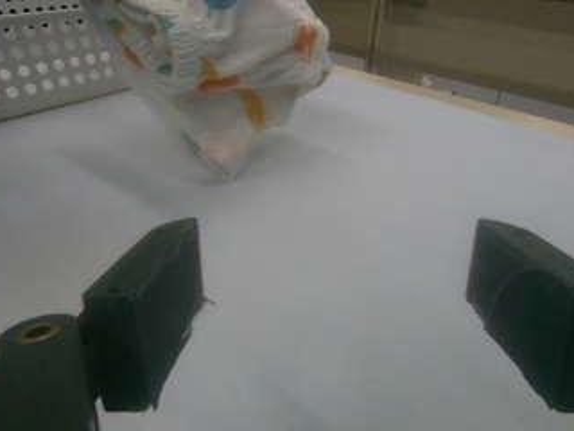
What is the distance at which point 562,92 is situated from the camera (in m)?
1.447

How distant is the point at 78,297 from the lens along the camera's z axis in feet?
0.647

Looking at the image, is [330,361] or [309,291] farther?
[309,291]

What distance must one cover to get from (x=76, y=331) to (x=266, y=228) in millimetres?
182

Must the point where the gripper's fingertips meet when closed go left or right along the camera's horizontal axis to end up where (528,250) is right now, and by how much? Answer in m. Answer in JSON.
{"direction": "right", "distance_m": 0.037}

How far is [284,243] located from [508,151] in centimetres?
23.3

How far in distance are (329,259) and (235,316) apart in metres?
0.063

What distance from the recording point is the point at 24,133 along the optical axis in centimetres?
34.0

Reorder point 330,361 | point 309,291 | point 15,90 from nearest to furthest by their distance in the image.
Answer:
point 330,361
point 309,291
point 15,90

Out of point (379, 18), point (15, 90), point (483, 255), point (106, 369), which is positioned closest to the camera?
point (106, 369)

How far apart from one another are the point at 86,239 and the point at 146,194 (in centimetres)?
5.2

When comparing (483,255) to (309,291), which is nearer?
(483,255)

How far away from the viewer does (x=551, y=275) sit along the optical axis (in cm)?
7.0

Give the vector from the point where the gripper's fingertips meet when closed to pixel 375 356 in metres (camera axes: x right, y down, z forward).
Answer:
(0.027, 0.056, 0.060)

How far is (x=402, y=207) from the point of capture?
0.865ft

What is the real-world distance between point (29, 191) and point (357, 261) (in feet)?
0.742

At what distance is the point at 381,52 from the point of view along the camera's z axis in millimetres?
1808

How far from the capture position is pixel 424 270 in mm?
215

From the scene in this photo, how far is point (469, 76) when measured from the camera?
1627 mm

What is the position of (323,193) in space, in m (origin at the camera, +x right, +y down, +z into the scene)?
(0.026, -0.016, 0.277)

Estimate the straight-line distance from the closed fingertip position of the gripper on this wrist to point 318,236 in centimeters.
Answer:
12.6

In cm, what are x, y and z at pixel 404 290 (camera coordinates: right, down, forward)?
(6.2, 3.9, 20.4)

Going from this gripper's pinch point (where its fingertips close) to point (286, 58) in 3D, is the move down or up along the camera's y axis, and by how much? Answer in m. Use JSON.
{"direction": "up", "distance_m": 0.109}

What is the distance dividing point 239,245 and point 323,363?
0.293 feet

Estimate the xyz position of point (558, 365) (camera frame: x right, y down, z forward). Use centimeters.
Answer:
(5.0, 2.7, 6.9)

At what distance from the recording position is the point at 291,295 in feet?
0.656

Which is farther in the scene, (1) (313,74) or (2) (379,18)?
(2) (379,18)
